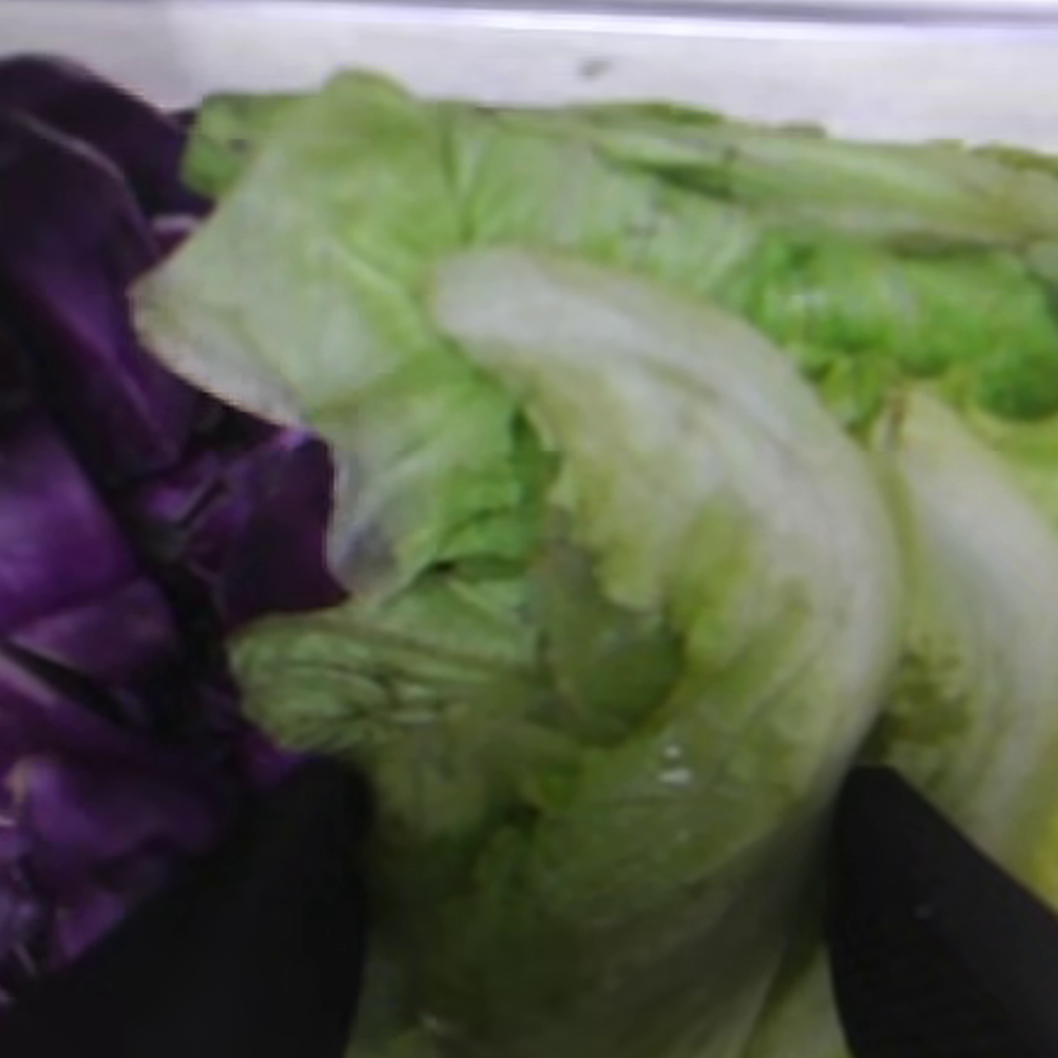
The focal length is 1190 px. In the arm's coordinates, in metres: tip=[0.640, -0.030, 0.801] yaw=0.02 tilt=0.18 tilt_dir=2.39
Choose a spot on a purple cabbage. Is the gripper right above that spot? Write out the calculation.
Purple cabbage: at (47, 525)
Where the gripper would land: (596, 860)
Gap right in the picture ≈ -0.053 m
Gap up in the picture ≈ 0.033 m
Picture right, in the arm's axes = (cos(yaw), sin(yaw)) = (cos(0.02), sin(0.02)) = (1.000, 0.020)
Picture up, in the arm's axes = (-sin(yaw), cos(yaw)) = (-0.020, 1.000)
Move = gap right · picture right + gap up · picture up = -0.053 · (1.000, 0.020) + 0.033 · (-0.020, 1.000) = (-0.054, 0.032) m
Target = tip + move = (0.640, -0.030) + (-0.054, 0.032) = (0.586, 0.002) m
Distance to move = √((-0.054)² + 0.032²) = 0.063 m
Lined up (within 0.02 m)? 0.063 ≥ 0.02, so no
